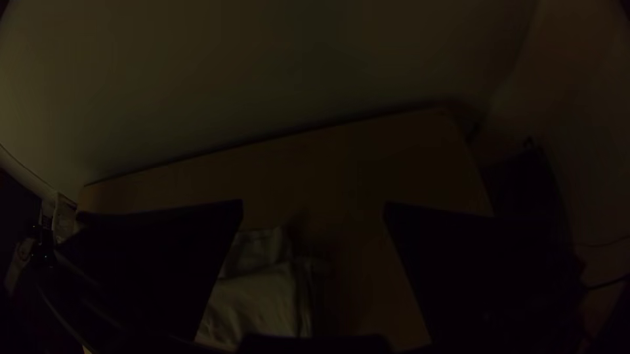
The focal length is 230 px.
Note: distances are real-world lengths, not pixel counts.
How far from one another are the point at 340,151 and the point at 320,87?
12.2 cm

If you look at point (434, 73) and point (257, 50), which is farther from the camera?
point (434, 73)

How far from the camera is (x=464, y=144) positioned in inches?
14.25

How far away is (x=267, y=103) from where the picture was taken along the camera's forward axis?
41.2cm

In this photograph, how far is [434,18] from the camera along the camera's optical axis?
29.1 centimetres

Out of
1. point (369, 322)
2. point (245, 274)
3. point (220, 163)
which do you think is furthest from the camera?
point (220, 163)

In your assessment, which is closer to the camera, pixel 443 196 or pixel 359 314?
pixel 359 314

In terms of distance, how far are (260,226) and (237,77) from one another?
0.252 m

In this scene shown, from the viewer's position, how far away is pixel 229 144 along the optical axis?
1.609 ft

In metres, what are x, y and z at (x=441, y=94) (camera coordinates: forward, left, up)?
(0.458, -0.299, 0.129)

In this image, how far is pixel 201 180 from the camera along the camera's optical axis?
42.0 centimetres

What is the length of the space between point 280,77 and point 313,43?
0.273 feet

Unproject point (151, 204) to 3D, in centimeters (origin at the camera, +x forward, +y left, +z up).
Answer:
(41.1, 37.5, -12.8)

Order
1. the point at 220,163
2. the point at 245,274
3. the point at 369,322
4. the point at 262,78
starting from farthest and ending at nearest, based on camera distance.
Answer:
the point at 220,163
the point at 262,78
the point at 245,274
the point at 369,322

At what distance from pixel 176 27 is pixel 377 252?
44.4cm

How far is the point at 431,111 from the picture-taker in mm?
409

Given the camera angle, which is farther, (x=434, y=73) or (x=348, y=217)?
(x=434, y=73)

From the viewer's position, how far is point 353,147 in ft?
1.308

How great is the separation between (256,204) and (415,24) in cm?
40.8

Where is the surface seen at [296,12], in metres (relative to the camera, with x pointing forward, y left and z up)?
(0.270, 0.023, 0.190)

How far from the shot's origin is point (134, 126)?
1.247 feet

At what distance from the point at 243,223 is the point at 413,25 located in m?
0.440

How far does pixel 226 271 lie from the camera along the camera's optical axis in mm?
316
